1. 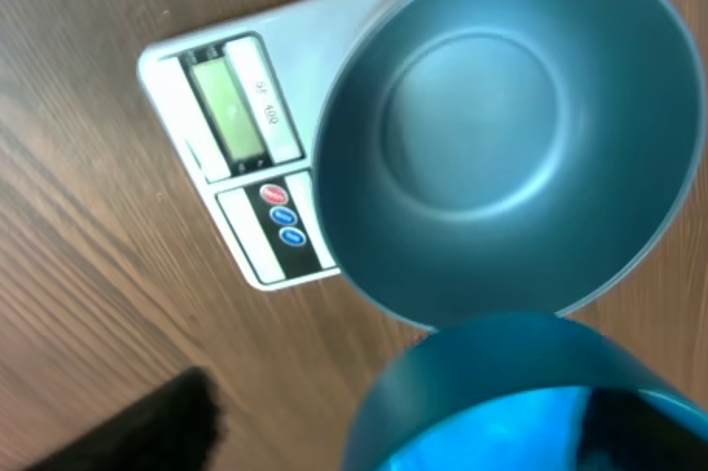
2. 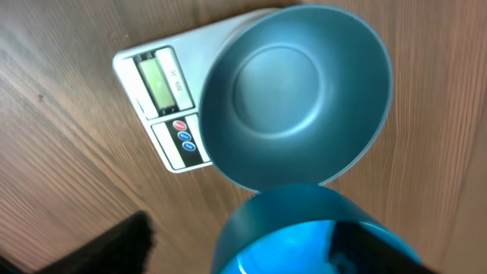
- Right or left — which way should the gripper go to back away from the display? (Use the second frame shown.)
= right
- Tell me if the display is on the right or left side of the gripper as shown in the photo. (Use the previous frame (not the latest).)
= left
